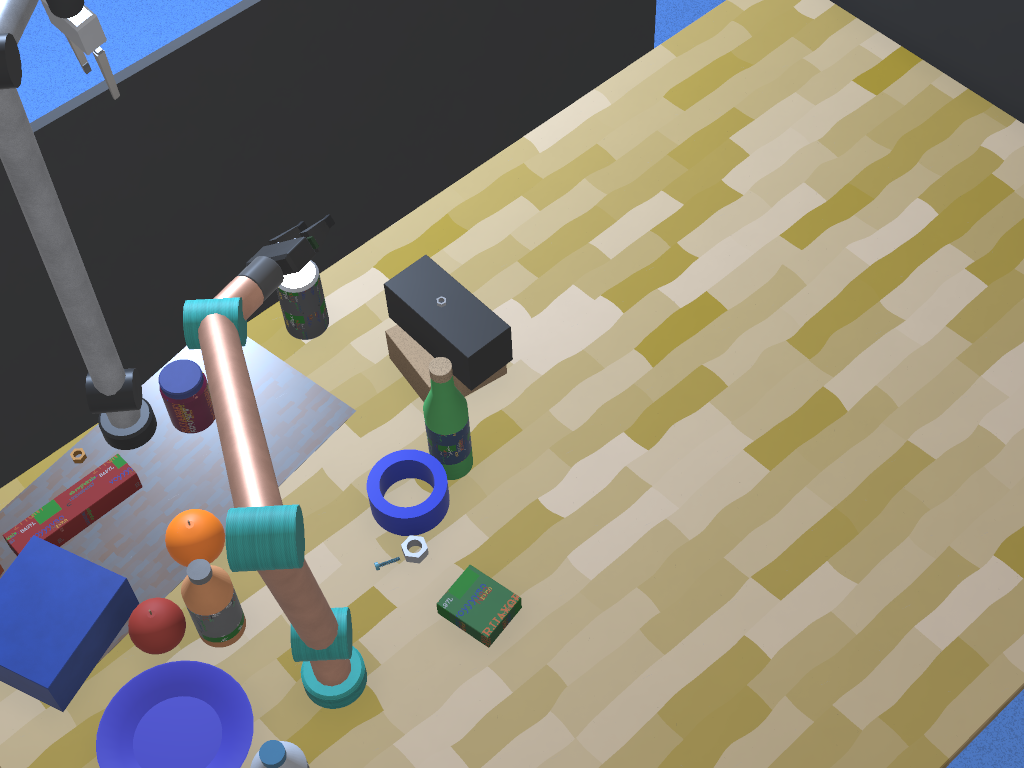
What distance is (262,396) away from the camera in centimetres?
225.7

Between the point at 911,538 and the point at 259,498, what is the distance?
3.180 ft

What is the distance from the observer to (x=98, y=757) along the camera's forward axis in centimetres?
192.2

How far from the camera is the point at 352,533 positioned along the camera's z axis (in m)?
2.12

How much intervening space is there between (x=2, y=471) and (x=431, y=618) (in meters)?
0.99

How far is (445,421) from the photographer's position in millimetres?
2047

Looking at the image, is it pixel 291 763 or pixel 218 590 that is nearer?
pixel 291 763

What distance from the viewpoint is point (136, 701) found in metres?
1.97

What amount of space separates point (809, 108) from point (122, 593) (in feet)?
4.45

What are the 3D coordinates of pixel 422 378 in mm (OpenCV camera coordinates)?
(-127, -8, 2183)

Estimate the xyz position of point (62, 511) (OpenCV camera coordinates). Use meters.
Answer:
(-0.616, 0.175, 2.111)

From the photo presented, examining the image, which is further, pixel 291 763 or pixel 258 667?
pixel 258 667

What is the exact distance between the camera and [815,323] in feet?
7.55

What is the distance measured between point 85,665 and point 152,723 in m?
0.12

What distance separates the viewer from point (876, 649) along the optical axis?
1.99m

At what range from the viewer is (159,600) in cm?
200.0

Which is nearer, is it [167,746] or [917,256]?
[167,746]

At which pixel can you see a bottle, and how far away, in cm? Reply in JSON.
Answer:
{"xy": [213, 604], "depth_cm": 193.7}
